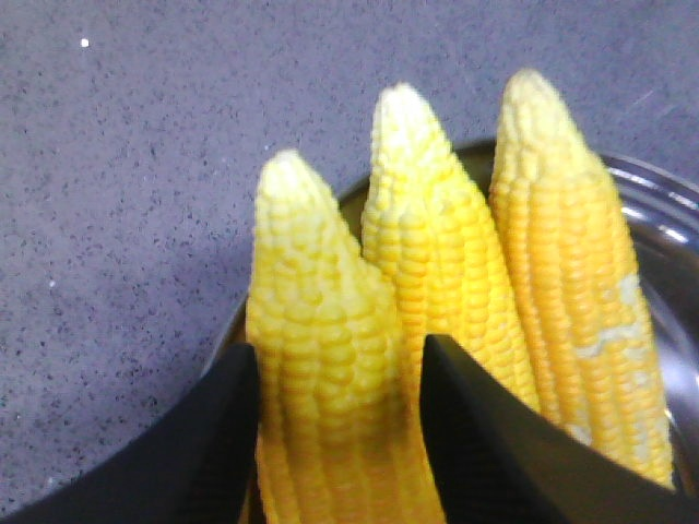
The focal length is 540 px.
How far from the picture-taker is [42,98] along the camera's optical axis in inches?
12.47

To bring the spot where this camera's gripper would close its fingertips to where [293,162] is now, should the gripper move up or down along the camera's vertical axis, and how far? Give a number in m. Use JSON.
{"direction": "up", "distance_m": 0.048}

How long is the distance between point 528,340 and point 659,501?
0.365 feet

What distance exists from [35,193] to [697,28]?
0.54 meters

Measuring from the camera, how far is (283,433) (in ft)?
0.40

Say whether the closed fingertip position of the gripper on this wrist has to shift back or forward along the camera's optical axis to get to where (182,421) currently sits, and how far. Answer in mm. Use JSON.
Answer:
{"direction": "back", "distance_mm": 37}

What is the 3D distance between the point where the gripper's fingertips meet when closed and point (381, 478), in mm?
25

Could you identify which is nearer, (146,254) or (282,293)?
(282,293)

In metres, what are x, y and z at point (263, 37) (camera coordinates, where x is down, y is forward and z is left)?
(-0.138, 0.372, 0.050)

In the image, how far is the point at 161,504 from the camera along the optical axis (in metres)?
0.06

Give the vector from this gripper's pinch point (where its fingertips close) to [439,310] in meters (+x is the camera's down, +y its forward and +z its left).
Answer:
(-0.010, 0.029, -0.028)

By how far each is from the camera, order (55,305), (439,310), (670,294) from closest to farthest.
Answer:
(439,310) → (670,294) → (55,305)

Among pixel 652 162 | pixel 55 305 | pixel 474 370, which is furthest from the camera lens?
pixel 652 162

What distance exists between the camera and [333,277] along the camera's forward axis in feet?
0.39

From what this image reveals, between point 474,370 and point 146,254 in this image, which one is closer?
point 474,370

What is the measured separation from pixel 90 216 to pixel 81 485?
0.25 metres

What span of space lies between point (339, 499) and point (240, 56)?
306 millimetres

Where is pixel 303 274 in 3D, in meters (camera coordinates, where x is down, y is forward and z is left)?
(0.008, 0.117, 0.007)

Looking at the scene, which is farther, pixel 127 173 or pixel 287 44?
pixel 287 44

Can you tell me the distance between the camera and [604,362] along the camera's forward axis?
0.17 m

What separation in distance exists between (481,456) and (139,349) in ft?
0.72

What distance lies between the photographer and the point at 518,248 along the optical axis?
169 millimetres

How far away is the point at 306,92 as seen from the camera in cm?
35.9

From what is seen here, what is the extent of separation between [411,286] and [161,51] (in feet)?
0.90

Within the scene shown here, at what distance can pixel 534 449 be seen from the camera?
0.246 ft

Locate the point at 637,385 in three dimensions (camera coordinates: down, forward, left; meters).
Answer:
(0.046, 0.172, -0.095)

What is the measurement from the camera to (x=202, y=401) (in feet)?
0.29
